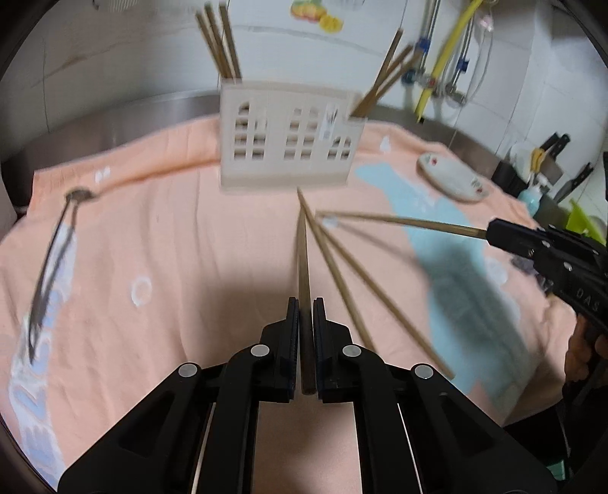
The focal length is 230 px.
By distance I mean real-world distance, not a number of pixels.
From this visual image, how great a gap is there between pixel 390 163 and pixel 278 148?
29.4 centimetres

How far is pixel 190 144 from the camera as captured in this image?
28.8 centimetres

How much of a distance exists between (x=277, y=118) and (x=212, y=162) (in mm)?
144

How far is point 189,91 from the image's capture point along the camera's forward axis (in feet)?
0.894

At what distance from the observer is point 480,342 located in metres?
0.185

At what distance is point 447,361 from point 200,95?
17.61 inches

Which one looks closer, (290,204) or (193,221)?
(193,221)

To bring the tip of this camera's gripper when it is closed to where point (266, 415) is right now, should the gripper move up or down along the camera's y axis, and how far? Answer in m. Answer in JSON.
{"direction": "down", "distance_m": 0.078}

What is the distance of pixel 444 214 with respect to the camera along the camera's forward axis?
1.163 ft

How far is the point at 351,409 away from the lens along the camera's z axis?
13.5 cm

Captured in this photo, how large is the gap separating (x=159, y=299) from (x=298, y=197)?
0.685ft

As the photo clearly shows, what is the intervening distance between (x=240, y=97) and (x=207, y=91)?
0.127 m

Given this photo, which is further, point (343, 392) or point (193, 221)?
point (193, 221)

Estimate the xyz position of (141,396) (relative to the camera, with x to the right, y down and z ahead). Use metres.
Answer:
(-0.115, 0.105, 0.107)

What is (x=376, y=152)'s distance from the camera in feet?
1.523

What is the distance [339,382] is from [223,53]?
0.269 metres

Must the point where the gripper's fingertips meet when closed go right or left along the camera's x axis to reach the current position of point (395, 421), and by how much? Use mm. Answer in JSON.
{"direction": "right", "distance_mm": 24}

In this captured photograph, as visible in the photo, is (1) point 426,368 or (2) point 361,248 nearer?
(1) point 426,368

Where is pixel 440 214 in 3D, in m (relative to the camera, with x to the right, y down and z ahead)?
(0.230, -0.054, 0.352)

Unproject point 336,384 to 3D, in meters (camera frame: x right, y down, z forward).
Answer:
(0.010, 0.045, 0.067)

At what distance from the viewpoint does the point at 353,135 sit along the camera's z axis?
28.9cm

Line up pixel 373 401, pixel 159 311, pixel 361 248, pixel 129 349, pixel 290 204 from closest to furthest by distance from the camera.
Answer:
pixel 373 401 → pixel 129 349 → pixel 159 311 → pixel 361 248 → pixel 290 204

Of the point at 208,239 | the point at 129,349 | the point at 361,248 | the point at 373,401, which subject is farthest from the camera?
the point at 361,248

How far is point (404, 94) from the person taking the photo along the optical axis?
0.418 meters

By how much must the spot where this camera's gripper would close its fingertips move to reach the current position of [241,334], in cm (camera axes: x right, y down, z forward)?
(-4.9, 3.2, 3.3)

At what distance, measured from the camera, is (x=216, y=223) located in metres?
0.240

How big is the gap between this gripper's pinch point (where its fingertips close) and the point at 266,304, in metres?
0.066
